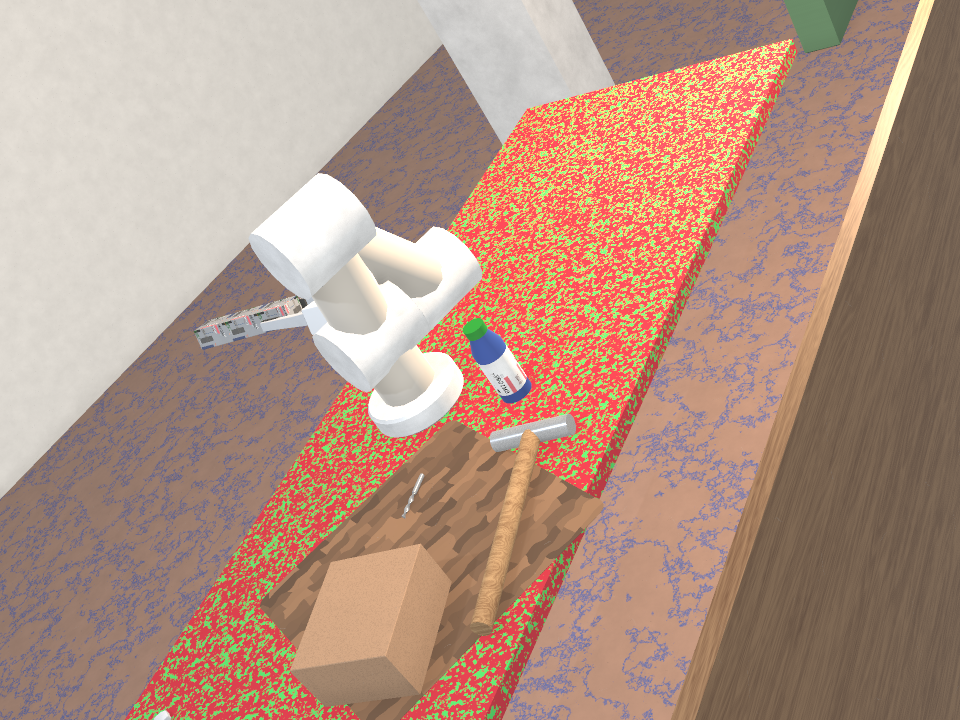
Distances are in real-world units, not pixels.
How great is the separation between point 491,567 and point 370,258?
1.497 feet

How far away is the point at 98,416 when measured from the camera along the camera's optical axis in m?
4.332

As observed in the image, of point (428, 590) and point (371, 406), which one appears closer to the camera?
point (428, 590)

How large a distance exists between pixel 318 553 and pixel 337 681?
0.949 feet

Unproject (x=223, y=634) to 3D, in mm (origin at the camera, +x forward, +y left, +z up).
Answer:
(1508, 332, -355)

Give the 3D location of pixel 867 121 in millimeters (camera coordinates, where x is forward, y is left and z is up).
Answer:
(3187, -1061, 653)

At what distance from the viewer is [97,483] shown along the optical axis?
3.926 m

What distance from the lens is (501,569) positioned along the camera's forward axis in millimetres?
1302

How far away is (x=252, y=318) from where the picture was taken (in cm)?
189.7

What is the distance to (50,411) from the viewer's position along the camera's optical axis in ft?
14.224

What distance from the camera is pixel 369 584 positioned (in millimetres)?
1312

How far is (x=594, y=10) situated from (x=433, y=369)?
354.2cm

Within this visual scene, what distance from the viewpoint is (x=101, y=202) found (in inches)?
173.92

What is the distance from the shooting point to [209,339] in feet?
6.368

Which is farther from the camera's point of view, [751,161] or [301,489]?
[751,161]

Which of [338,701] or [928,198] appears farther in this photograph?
[928,198]

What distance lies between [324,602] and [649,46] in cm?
338.5
